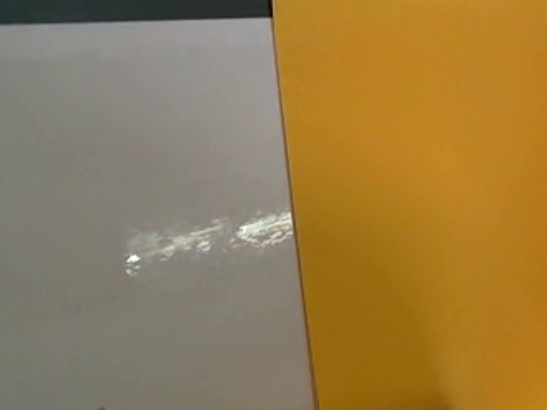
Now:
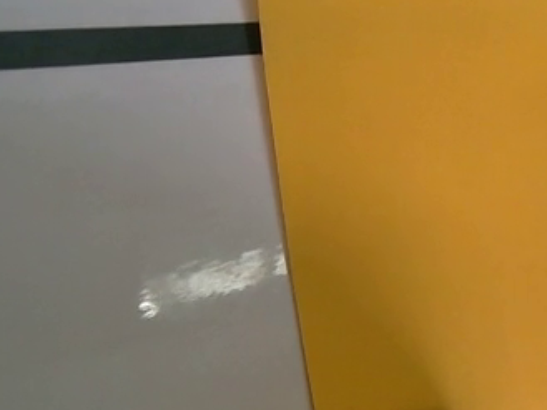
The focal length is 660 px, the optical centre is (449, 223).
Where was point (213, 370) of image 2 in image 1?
[215, 347]
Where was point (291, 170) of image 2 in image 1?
[298, 140]
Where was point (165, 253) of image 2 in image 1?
[166, 224]
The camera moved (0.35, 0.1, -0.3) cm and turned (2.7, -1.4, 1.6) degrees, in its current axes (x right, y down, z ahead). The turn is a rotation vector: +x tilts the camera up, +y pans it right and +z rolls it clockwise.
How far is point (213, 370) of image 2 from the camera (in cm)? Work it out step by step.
Match in image 1: (215, 347)
Lens distortion: small
With the camera's turn undone = (215, 347) rotated by (-2.7, 1.4, -1.6) degrees = (235, 385)
Shift in x = 235 − 213 = 22 px
Pixels from centre = 235 − 449 = -214 px
Depth = (focal length × move right − pixels from centre × move ahead) ÷ shift = (660 × 0.35 − (-214) × (-0.3)) ÷ 22 = (231 − 64.2) ÷ 22 = 166.8 ÷ 22 = 7.6 cm
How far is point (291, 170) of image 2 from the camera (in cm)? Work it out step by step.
Match in image 1: (298, 140)
Lens distortion: small
With the camera's turn undone = (298, 140) rotated by (-2.7, 1.4, -1.6) degrees = (314, 176)
Shift in x = 314 − 291 = 23 px
Pixels from centre = 314 − 449 = -135 px
Depth = (focal length × move right − pixels from centre × move ahead) ÷ shift = (660 × 0.35 − (-135) × (-0.3)) ÷ 23 = (231 − 40.5) ÷ 23 = 190.5 ÷ 23 = 8.3 cm
